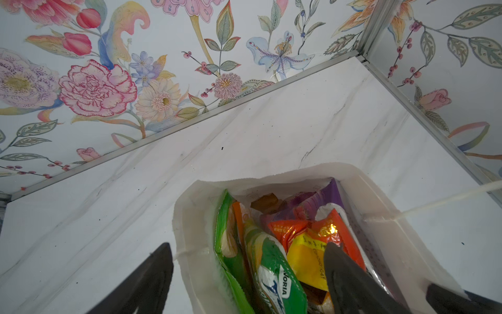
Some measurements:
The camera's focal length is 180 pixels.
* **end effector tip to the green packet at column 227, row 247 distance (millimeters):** 125
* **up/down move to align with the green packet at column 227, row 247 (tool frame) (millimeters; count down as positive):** 97
